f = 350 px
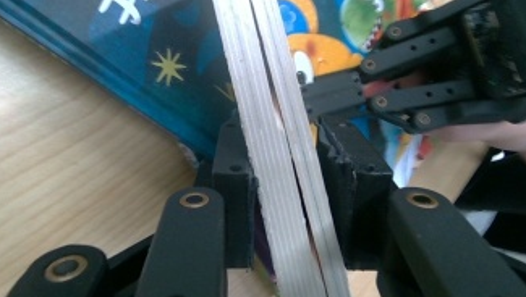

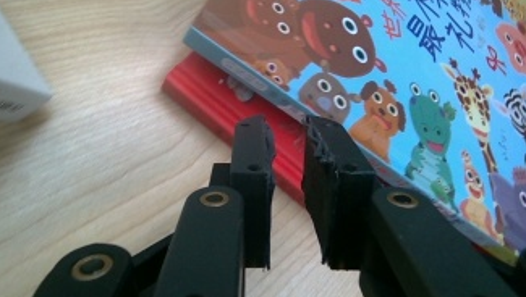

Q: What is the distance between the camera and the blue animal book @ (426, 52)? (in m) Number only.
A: 0.200
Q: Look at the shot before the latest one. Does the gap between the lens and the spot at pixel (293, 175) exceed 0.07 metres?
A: yes
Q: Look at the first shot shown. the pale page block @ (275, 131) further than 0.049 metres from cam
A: yes
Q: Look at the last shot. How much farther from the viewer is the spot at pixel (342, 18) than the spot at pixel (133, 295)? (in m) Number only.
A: 0.111
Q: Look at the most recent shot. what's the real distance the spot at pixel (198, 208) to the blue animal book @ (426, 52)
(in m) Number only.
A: 0.180
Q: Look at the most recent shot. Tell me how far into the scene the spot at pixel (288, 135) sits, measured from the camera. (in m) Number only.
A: 0.154
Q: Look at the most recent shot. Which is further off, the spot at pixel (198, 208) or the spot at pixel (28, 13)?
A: spot at pixel (28, 13)
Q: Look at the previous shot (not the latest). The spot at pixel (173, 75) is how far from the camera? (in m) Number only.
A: 0.168
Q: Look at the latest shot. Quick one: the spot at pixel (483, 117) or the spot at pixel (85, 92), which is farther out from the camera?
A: spot at pixel (483, 117)
